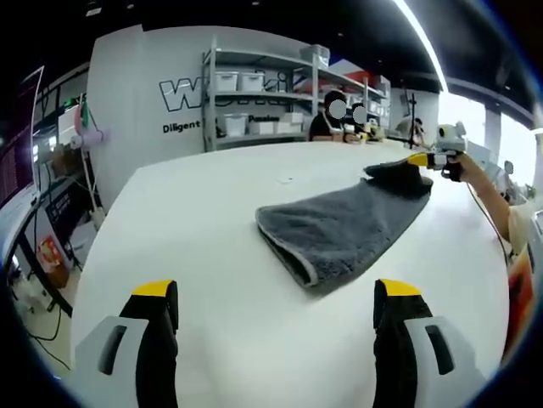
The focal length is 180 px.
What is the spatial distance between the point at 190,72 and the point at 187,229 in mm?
2617

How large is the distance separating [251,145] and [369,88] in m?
2.918

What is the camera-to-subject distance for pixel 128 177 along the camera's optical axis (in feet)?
6.005

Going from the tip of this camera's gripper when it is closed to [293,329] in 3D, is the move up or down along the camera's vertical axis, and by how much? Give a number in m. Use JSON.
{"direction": "down", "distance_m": 0.061}

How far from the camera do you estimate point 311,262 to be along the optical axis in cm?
17.7

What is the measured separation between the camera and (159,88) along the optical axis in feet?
5.434

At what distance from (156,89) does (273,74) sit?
1867 millimetres

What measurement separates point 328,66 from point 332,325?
435.5 centimetres

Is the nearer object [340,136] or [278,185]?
[278,185]

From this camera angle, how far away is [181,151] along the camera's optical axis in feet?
7.219

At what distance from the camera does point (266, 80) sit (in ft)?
8.005

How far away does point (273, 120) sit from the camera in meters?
2.801

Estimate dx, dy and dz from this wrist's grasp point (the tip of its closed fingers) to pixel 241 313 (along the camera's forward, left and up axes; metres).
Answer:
(0.022, 0.030, -0.053)

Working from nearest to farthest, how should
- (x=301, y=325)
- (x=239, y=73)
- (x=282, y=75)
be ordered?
(x=301, y=325) < (x=239, y=73) < (x=282, y=75)

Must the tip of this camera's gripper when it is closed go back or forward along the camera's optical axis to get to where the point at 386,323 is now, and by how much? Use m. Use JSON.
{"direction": "back", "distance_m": 0.062}

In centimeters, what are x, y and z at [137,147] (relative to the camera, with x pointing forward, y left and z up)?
(178.2, 183.3, 75.0)

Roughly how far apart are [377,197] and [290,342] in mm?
329

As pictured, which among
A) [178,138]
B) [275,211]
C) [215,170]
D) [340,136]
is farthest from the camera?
[178,138]

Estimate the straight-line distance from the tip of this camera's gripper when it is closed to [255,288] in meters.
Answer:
0.066

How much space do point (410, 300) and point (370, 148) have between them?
1268 millimetres

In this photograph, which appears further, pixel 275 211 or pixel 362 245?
pixel 275 211

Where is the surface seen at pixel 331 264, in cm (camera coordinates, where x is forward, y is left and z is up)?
(17.6, -5.9, -6.4)

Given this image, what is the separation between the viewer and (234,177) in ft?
1.611

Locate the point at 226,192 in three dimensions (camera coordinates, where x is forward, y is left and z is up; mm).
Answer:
(398, 111, 26)

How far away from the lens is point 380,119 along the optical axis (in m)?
3.924

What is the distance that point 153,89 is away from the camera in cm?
161.0

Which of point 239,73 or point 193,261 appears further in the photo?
point 239,73
